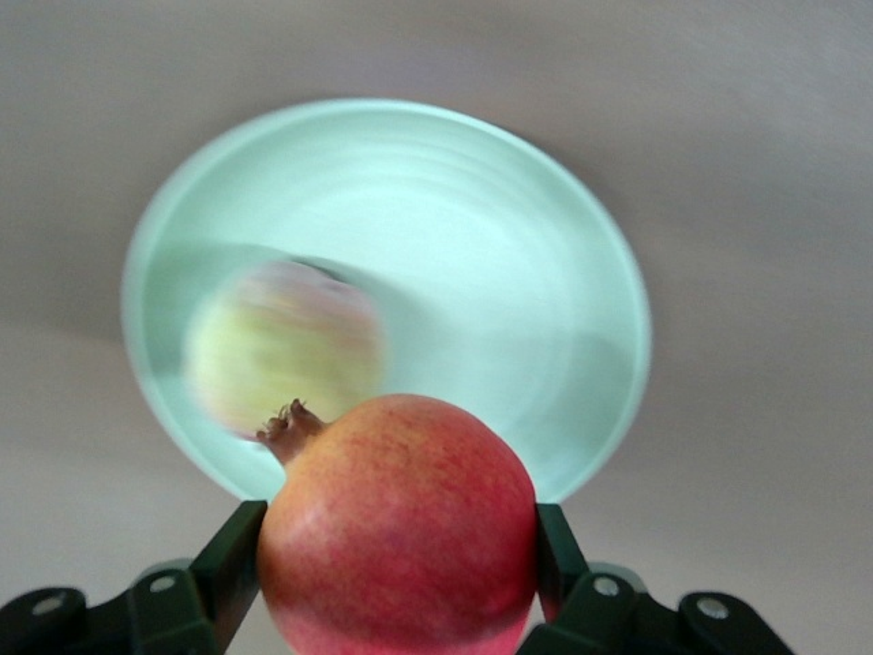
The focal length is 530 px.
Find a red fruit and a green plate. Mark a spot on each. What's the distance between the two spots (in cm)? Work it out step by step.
Red fruit: pixel (398, 545), depth ≈ 12.0 cm
Green plate: pixel (498, 273), depth ≈ 23.5 cm
Offset in the image plane ≈ 8.2 cm
Depth offset = 23.5 - 12.0 = 11.5 cm
Distance = √(offset in the image plane² + depth offset²) = √(8.2² + 11.5²) = 14.1 cm
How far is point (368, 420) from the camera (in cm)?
14.1
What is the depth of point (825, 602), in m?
0.338
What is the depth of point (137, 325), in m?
0.231
